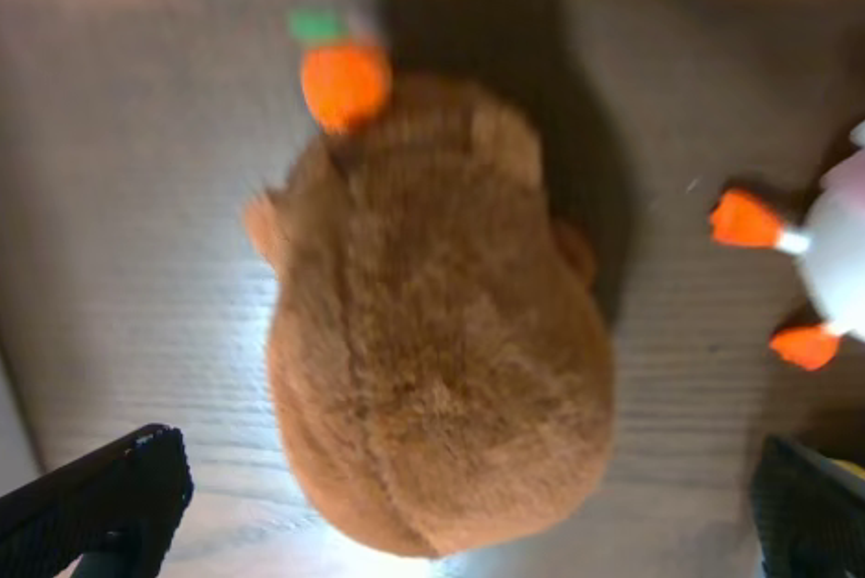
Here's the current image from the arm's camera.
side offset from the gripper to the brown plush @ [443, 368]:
Left by 0.3 cm.
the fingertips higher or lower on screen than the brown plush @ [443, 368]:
Lower.
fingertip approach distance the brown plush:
2.4 cm.
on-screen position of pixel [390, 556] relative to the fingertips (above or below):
Below.
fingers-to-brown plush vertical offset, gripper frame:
Up by 0.4 cm.
